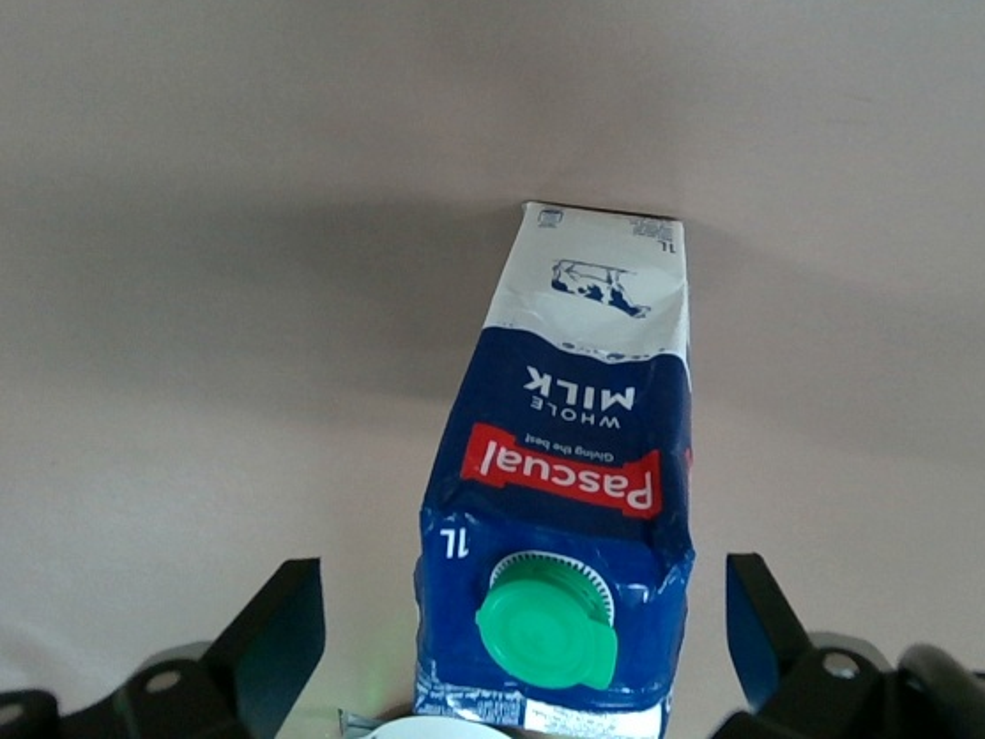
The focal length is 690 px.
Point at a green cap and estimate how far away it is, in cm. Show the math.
Location: (543, 616)
Opposite edges: (476, 621), (610, 621)
Size in pixels = 610 − 476 = 134 px
Physical size ≈ 3.2 cm
Depth = focal length × physical size / size in pixels = 690 × 3.2 / 134 = 16.5 cm
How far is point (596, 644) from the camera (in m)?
0.156
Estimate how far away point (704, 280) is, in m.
0.335
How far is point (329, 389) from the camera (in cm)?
38.6
